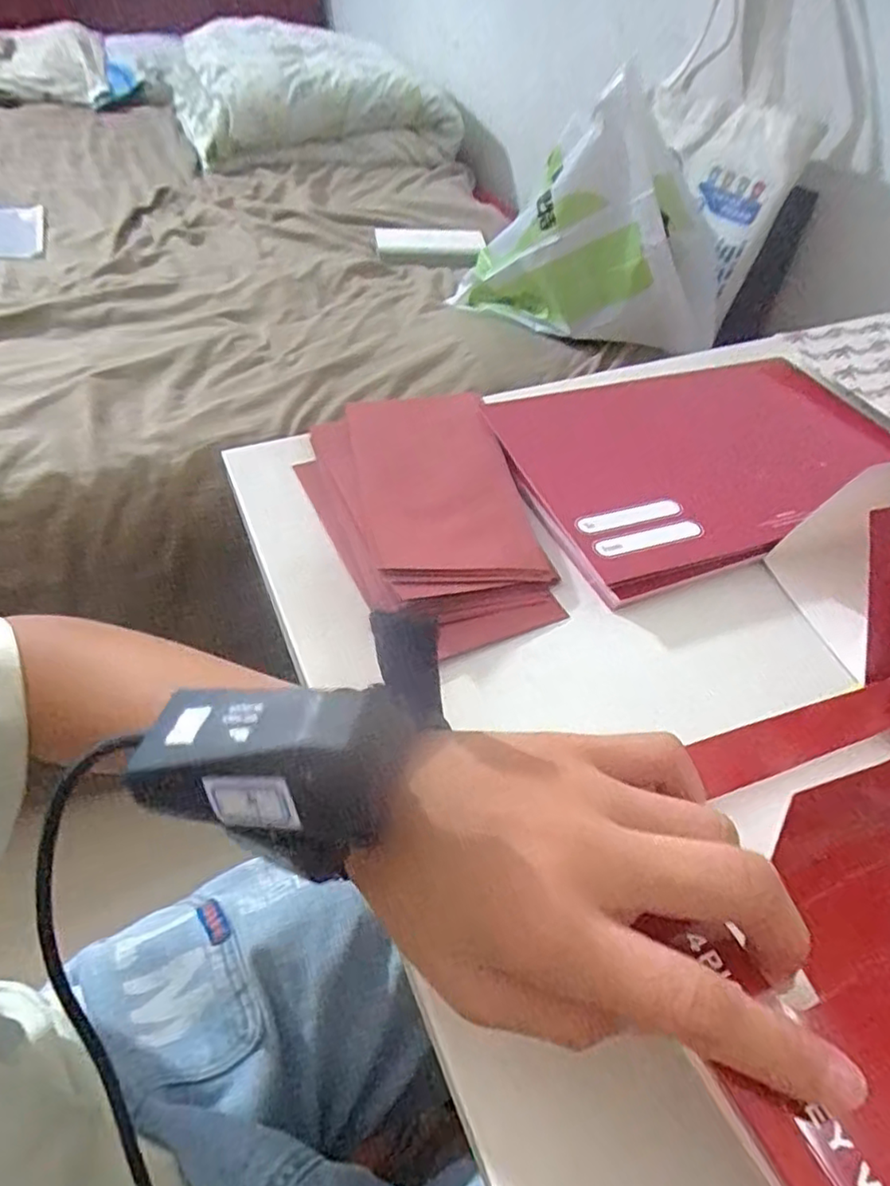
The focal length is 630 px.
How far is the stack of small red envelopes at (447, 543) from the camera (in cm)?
37.2
